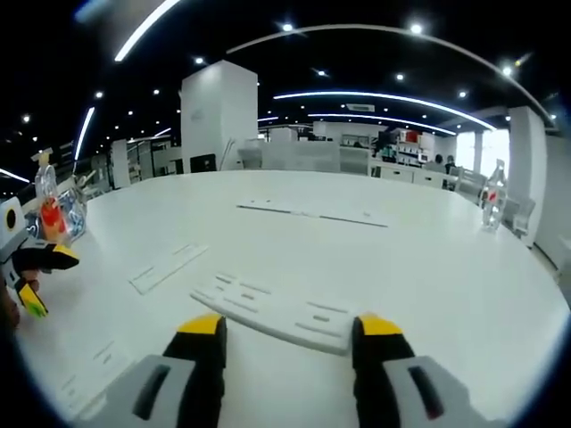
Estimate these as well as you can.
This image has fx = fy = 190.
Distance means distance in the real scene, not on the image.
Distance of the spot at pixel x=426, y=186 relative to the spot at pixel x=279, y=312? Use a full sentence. The spot at pixel x=426, y=186 lies at a distance from the spot at pixel x=279, y=312 of about 92.2 centimeters.
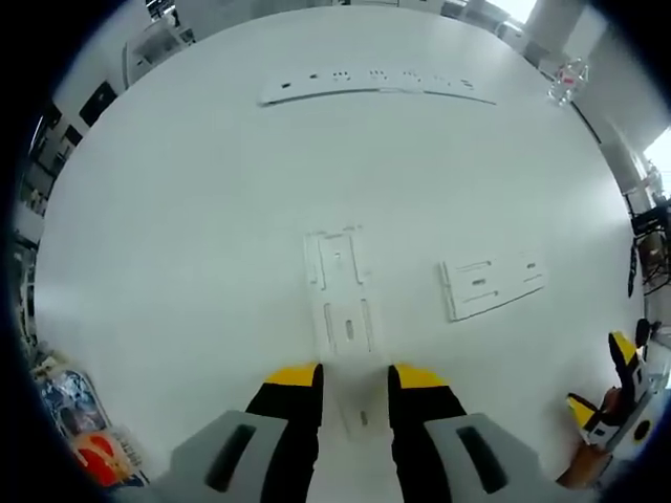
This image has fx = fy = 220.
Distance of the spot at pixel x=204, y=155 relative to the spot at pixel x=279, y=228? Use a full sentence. The spot at pixel x=204, y=155 lies at a distance from the spot at pixel x=279, y=228 of about 12.2 centimeters.
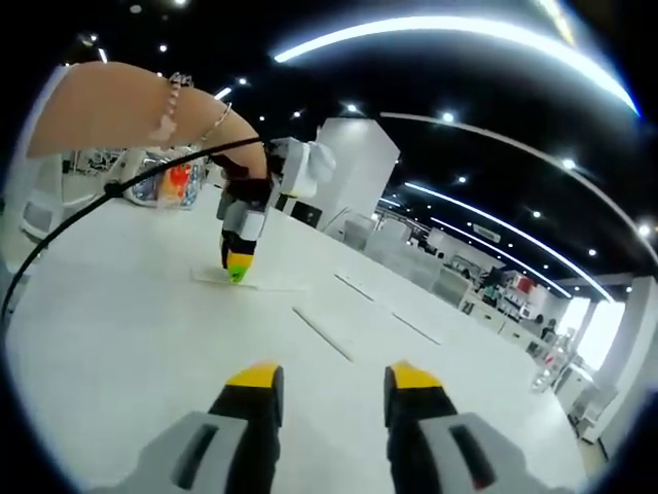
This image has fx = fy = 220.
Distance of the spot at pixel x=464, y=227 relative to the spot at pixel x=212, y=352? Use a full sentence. The spot at pixel x=464, y=227 lies at a distance from the spot at pixel x=212, y=352 of about 623.3 centimeters.
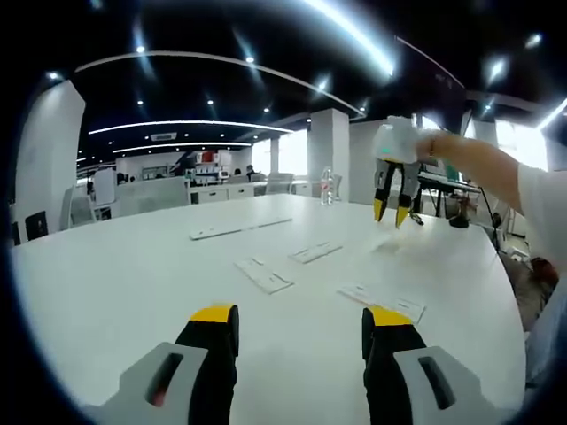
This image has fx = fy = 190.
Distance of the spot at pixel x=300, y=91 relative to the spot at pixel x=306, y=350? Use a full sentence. The spot at pixel x=300, y=91 lies at a distance from the spot at pixel x=306, y=350 of about 428.7 centimeters.
